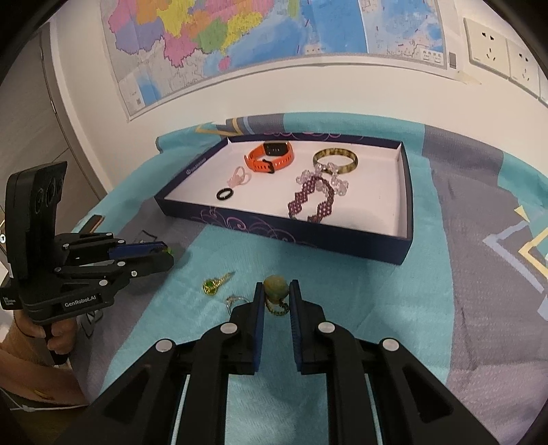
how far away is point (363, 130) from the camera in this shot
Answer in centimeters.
Its depth is about 29.6 cm.

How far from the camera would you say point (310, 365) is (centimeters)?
Close to 6.2 cm.

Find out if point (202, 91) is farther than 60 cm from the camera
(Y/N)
N

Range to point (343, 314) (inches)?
Roughly 5.3 in from the viewpoint.

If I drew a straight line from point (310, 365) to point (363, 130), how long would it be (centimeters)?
It comes to 34.9 cm.

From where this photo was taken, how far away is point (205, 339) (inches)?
Looks like 2.6 in.

